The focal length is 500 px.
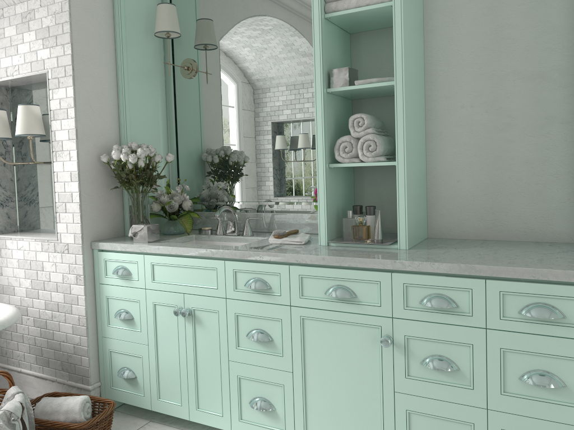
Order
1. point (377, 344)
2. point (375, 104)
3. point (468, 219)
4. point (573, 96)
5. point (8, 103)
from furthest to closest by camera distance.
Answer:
point (8, 103)
point (375, 104)
point (468, 219)
point (573, 96)
point (377, 344)

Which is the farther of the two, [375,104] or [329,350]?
[375,104]

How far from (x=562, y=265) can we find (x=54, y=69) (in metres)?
3.07

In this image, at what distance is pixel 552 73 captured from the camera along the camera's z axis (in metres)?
2.56

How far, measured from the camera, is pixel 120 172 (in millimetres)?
3184

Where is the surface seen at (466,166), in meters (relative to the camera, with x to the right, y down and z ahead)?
(1.01, -0.16, 2.79)

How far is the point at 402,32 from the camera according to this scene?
248 cm

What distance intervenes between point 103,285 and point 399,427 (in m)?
1.99

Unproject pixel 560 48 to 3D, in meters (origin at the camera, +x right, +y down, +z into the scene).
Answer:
(1.40, -0.75, 2.54)

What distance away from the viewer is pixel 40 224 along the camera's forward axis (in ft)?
12.0

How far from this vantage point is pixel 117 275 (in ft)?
10.3

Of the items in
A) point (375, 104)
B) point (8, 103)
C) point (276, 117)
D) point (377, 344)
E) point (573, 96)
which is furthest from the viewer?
point (8, 103)

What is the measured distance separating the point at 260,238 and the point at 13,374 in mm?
2135

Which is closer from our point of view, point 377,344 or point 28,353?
point 377,344

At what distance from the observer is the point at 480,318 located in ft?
6.94

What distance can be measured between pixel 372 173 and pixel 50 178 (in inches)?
89.5

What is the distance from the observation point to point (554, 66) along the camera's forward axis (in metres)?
2.56

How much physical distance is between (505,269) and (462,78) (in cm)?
120

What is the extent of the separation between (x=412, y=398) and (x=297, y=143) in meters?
1.70

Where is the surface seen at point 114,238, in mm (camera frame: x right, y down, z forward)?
(-1179, 301, 3386)

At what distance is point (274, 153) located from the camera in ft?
11.1

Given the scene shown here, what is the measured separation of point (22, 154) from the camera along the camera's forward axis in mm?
3693

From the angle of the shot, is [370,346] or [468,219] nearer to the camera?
[370,346]
